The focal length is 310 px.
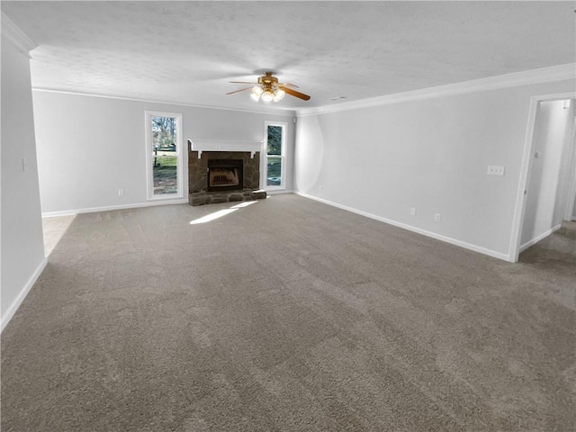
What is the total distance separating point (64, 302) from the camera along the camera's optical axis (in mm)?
2703

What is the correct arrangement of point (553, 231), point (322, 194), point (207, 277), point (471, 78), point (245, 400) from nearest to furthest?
point (245, 400), point (207, 277), point (471, 78), point (553, 231), point (322, 194)

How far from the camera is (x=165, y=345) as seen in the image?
7.20 feet

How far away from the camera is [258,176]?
795 centimetres

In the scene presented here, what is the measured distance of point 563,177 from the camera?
5.48 m

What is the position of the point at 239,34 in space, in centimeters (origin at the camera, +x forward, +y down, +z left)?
(262, -155, 41)

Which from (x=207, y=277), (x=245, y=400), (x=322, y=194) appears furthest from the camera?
(x=322, y=194)

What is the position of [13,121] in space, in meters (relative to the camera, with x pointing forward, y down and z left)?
(2.64, -0.82, 2.36)

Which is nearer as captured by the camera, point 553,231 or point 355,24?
point 355,24

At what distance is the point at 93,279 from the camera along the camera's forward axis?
3164 millimetres

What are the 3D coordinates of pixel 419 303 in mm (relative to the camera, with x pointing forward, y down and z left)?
(2865, 817, -1228)

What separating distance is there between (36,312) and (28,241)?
815 mm

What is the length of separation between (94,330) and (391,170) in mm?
5035

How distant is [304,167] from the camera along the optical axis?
8156mm

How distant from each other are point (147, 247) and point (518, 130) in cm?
502

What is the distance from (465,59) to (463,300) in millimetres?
2456

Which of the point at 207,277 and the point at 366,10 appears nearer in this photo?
the point at 366,10

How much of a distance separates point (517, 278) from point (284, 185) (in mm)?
5984

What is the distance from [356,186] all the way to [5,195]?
18.0 feet

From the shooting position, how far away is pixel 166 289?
3016mm

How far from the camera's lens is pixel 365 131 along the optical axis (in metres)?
6.13

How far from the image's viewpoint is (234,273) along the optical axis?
3418 millimetres
